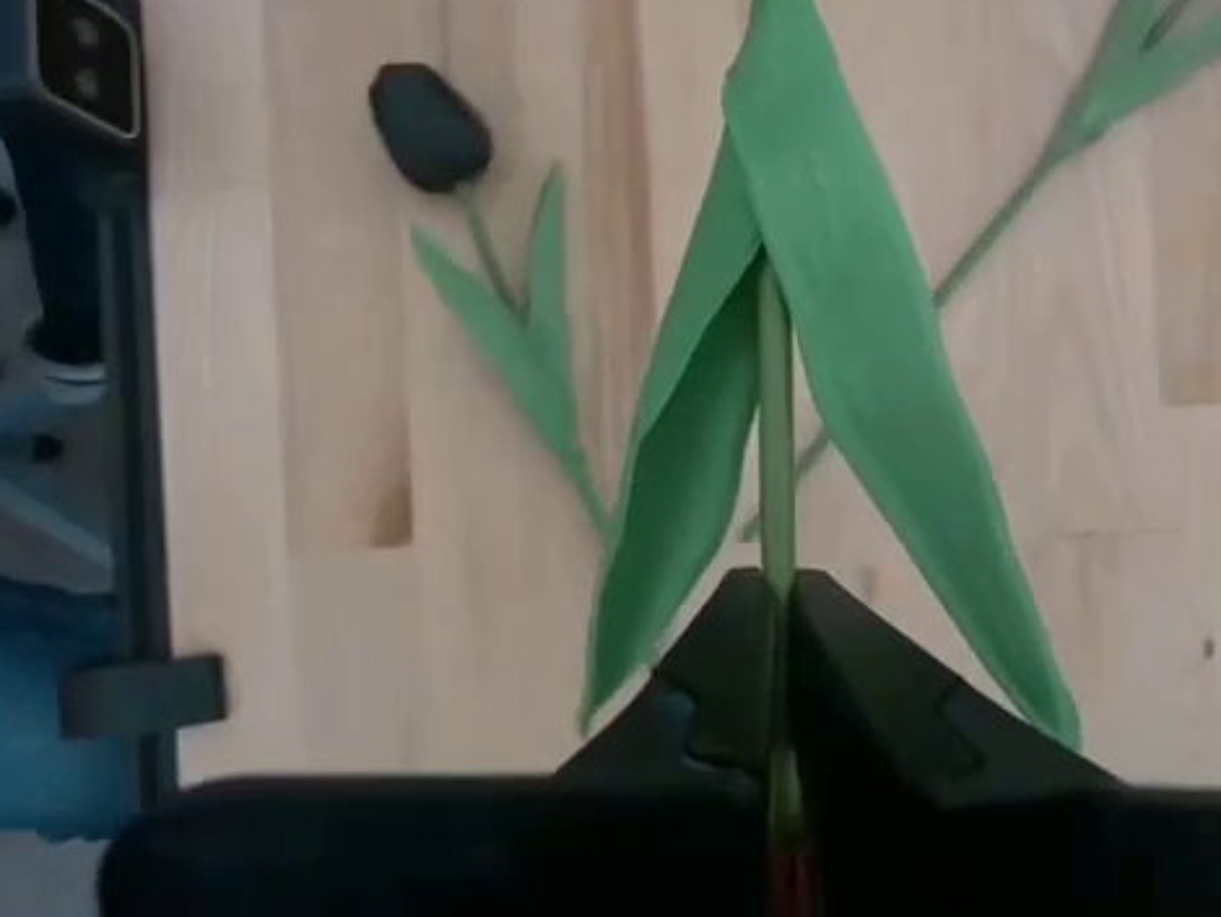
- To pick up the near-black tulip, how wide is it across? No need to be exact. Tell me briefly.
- From the image, the width of the near-black tulip is estimated at 3 centimetres.
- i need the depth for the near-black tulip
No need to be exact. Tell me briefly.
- The z-distance from the camera to the near-black tulip is 28 centimetres.
